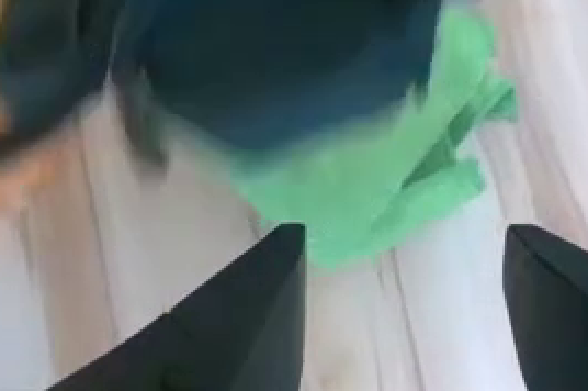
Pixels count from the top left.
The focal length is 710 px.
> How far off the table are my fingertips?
Approximately 27.0cm
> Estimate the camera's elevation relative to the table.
Approximately 38.0cm
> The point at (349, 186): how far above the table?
Approximately 4.2cm
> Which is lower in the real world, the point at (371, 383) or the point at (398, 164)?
The point at (371, 383)
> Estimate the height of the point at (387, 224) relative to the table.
Approximately 3.4cm
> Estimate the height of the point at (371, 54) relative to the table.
Approximately 25.0cm
